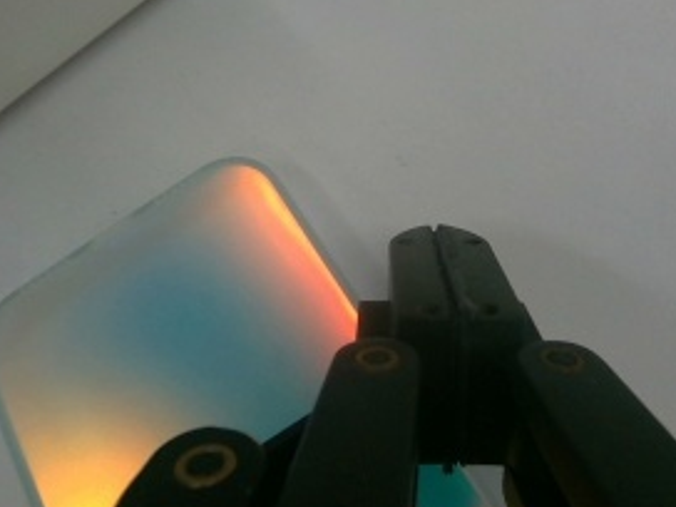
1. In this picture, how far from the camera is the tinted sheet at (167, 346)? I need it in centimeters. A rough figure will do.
~12cm.
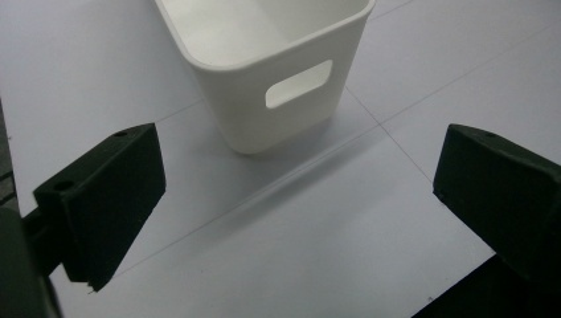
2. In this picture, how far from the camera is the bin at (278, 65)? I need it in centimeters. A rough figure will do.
~13cm.
